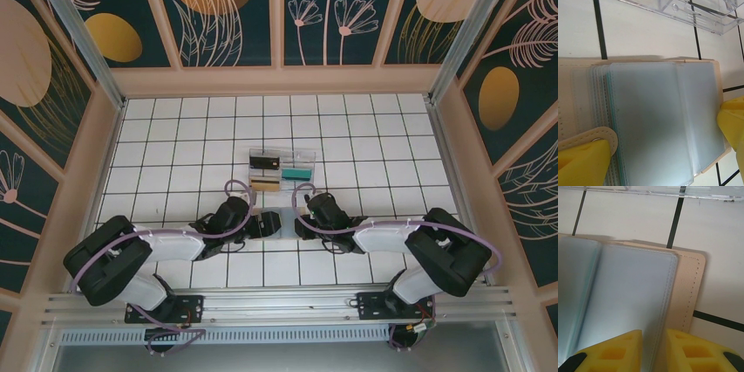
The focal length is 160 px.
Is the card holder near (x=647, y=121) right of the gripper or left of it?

left

